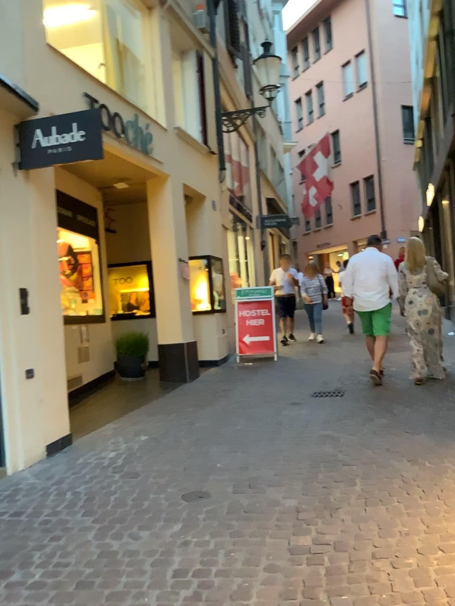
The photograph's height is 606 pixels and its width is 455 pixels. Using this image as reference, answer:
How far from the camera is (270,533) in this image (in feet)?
10.7

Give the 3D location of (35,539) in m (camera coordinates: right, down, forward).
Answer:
(-1.03, 1.27, 3.37)

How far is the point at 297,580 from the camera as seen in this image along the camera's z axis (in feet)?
9.03

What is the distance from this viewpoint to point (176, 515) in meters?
3.59

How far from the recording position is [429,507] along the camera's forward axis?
3.36 m

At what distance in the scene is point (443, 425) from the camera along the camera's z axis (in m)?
4.90

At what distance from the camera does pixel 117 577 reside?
2884mm

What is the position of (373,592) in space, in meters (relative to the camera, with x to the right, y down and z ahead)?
(0.60, 1.20, 2.57)

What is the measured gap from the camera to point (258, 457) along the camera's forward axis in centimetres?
458

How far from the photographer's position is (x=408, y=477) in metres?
3.84

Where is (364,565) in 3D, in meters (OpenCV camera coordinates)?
(0.62, 1.18, 2.80)

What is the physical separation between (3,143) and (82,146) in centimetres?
64

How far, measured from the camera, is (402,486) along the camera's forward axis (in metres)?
3.71
